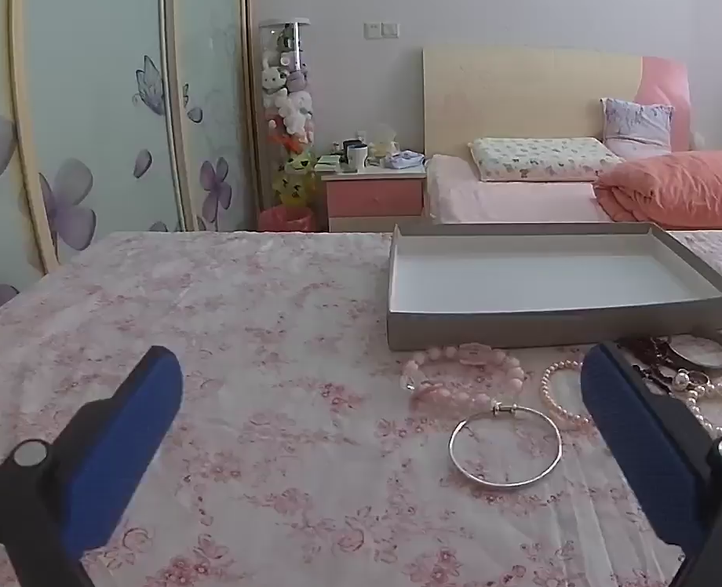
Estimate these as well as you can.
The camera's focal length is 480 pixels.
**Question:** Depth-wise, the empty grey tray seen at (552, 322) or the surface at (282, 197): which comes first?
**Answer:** The empty grey tray seen at (552, 322) is closer.

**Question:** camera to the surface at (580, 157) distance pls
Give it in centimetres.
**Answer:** Close to 187.0 centimetres.

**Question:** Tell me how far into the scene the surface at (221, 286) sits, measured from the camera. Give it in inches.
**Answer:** Maybe 19.5 inches.

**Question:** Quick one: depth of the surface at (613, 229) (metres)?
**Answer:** Estimated at 0.522 metres.

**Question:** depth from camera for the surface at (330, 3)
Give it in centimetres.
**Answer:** Close to 206.3 centimetres.

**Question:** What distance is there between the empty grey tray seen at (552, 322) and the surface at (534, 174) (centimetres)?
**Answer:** My estimate is 167.7 centimetres.

